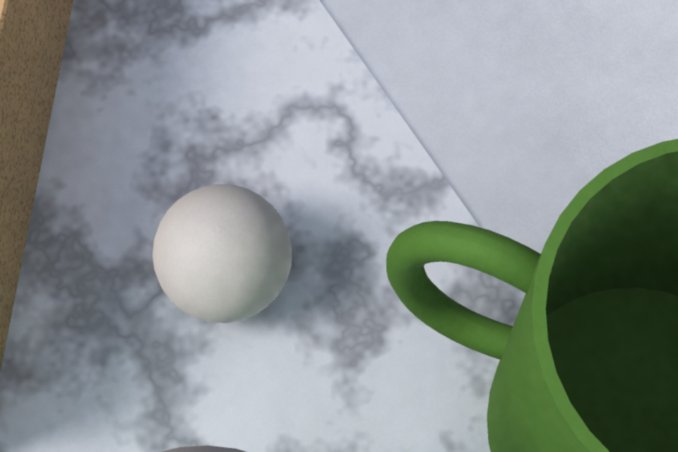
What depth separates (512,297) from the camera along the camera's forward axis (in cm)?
41.2

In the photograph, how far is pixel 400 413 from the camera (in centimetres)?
40.0

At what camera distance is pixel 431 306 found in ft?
1.217

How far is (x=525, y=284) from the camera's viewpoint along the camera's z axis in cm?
31.8

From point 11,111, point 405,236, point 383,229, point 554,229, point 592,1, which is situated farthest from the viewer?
point 592,1

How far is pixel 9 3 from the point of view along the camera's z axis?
379 millimetres

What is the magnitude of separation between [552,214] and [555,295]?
4.4 cm

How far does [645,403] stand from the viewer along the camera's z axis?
0.396 m

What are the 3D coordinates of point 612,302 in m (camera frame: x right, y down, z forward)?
(0.082, 0.023, 0.407)

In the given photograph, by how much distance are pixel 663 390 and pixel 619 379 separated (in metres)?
0.013

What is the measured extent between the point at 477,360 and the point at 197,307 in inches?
3.36

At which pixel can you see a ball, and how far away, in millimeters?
(222, 253), 376 millimeters

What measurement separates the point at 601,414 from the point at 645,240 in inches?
2.27

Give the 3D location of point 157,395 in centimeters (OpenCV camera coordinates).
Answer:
(-5.4, 5.0, 40.3)

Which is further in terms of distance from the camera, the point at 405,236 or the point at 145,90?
the point at 145,90

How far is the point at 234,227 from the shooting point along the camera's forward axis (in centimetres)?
37.8

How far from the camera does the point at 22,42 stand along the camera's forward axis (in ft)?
1.296

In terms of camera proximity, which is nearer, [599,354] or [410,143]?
[599,354]
